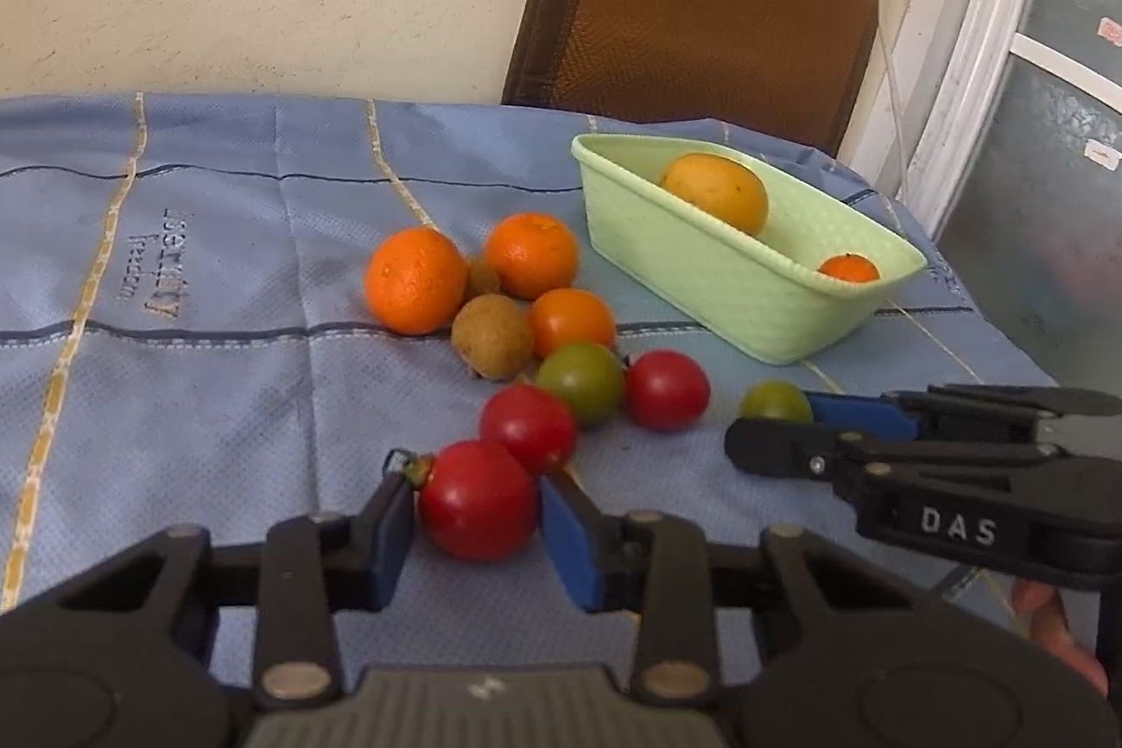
With focus locked on the red tomato @ (477,502), does the orange @ (415,276) sit in front of the focus or behind the focus?
behind the focus
If rows were numbered upward starting from the bottom edge, which of the green tomato @ (582,373) or the red tomato @ (477,502) would be in a lower-numbered row?
the red tomato
